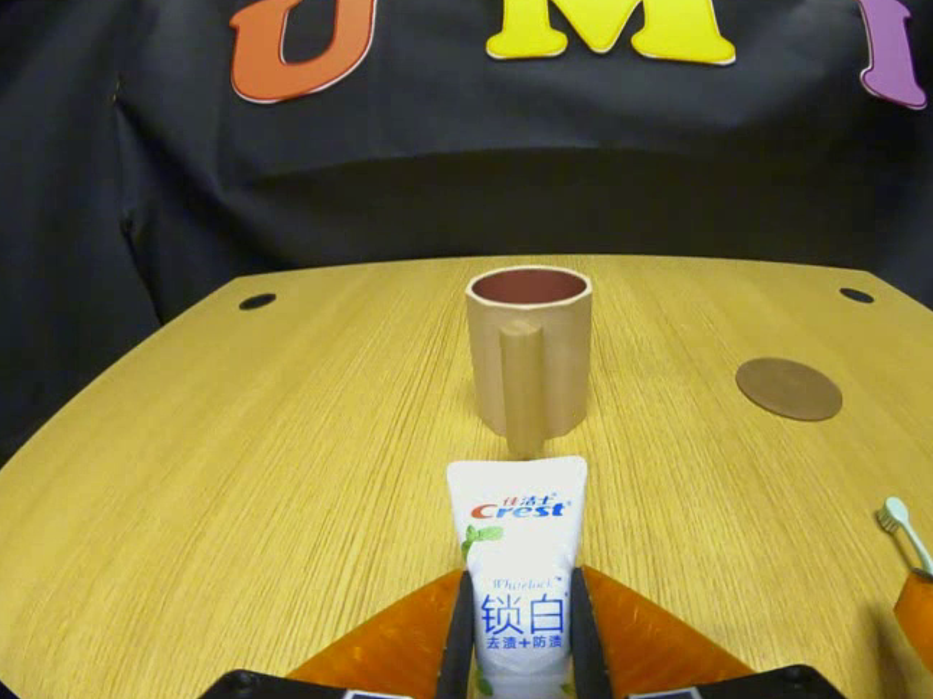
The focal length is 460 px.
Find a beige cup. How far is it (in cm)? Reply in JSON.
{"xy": [512, 376], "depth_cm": 21.8}
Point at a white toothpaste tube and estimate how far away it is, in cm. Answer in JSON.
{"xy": [512, 495], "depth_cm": 15.1}
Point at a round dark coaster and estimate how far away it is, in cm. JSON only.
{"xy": [789, 386], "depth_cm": 30.5}
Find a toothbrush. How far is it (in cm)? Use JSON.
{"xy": [891, 513], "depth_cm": 18.1}
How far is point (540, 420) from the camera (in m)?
0.24
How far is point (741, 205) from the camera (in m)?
0.56
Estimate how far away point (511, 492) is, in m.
0.15
